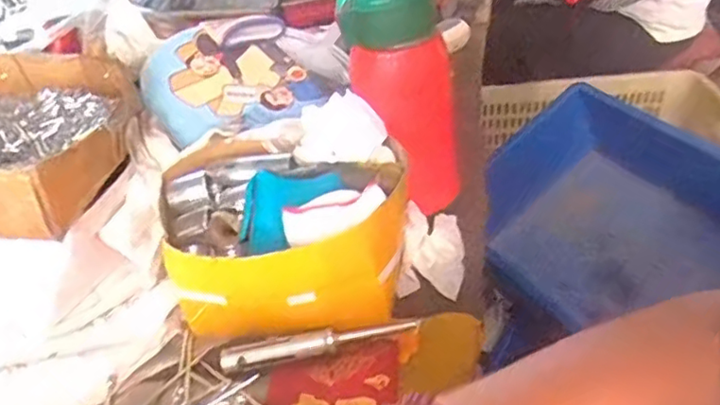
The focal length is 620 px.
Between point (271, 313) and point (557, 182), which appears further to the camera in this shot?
point (557, 182)

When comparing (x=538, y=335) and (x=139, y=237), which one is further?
(x=538, y=335)

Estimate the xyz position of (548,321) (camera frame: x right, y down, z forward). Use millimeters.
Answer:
(278, 175, 912)

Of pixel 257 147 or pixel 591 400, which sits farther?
pixel 257 147

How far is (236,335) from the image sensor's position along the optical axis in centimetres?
45.3

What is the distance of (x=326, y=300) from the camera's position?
41.7cm

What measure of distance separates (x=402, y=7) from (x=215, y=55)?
0.244m

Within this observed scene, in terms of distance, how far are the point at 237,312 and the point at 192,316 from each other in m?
0.043

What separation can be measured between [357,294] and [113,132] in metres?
0.221

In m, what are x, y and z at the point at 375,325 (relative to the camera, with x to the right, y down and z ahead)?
(0.011, 0.087, 0.435)

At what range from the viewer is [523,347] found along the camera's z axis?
935 millimetres

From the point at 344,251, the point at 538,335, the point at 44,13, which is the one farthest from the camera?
the point at 538,335

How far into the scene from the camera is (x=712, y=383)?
30.7 centimetres

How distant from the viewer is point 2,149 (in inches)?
19.97

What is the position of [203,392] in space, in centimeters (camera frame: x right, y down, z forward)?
(-10.7, 13.0, 42.3)

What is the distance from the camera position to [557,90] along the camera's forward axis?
1322 millimetres

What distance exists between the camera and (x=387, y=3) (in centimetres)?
44.7

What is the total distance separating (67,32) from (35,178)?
0.339 metres

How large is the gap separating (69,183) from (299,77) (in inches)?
10.51

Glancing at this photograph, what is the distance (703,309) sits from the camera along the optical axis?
32.9 centimetres

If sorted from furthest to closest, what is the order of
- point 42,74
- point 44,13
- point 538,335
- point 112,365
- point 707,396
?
1. point 538,335
2. point 44,13
3. point 42,74
4. point 112,365
5. point 707,396

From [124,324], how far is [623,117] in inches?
27.65

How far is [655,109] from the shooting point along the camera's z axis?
4.653 feet
